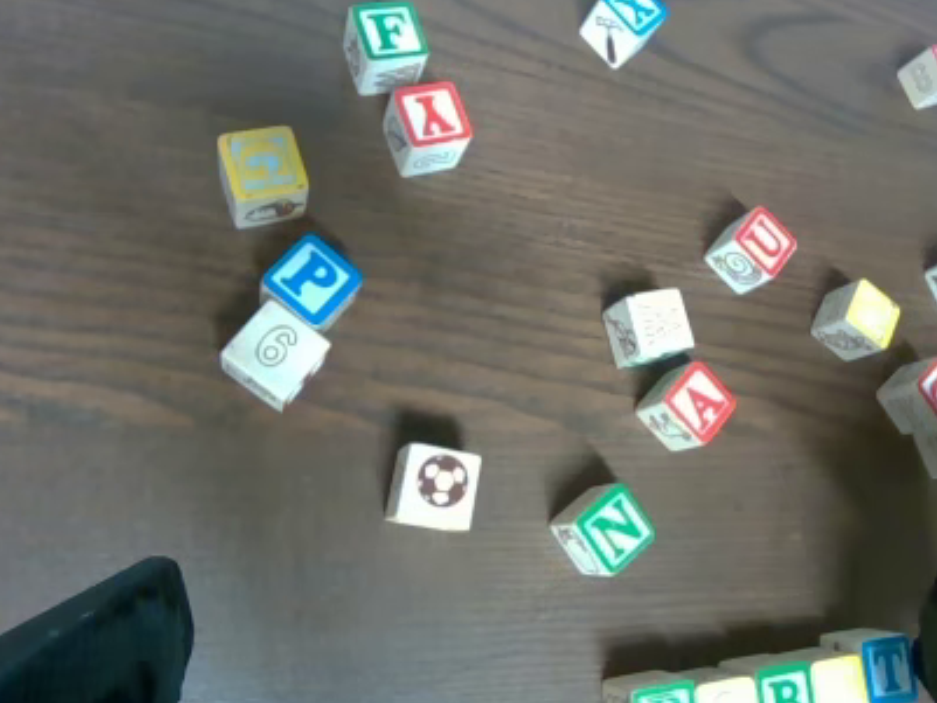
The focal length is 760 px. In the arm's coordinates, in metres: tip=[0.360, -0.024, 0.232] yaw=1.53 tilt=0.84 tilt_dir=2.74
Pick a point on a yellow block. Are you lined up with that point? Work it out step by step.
Yellow block: at (260, 162)
Where the gripper would land if it went straight down: (327, 587)
Error right in the picture ≈ -0.046 m
Error up in the picture ≈ 0.165 m
Picture right, in the arm's axes = (cos(yaw), sin(yaw)) = (cos(1.53), sin(1.53)) = (0.041, 0.999)
Picture up, in the arm's axes = (-sin(yaw), cos(yaw)) = (-0.999, 0.041)
Move = error right × picture right + error up × picture up = -0.046 × (0.041, 0.999) + 0.165 × (-0.999, 0.041) = (-0.167, -0.039) m
New position = tip + move = (0.360, -0.024) + (-0.167, -0.039) = (0.193, -0.063) m
Distance to move = √((-0.167)² + (-0.039)²) = 0.171 m
Lined up (within 0.02 m)? 0.171 ≥ 0.02, so no
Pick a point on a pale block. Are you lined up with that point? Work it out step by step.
Pale block: at (438, 472)
Where the gripper would land if it went straight down: (327, 587)
Error right in the picture ≈ 0.036 m
Error up in the picture ≈ 0.045 m
Picture right, in the arm's axes = (cos(yaw), sin(yaw)) = (cos(1.53), sin(1.53)) = (0.041, 0.999)
Picture up, in the arm's axes = (-sin(yaw), cos(yaw)) = (-0.999, 0.041)
Move = error right × picture right + error up × picture up = 0.036 × (0.041, 0.999) + 0.045 × (-0.999, 0.041) = (-0.043, 0.038) m
New position = tip + move = (0.360, -0.024) + (-0.043, 0.038) = (0.317, 0.014) m
Distance to move = √((-0.043)² + 0.038²) = 0.057 m
Lined up (within 0.02 m)? 0.057 ≥ 0.02, so no
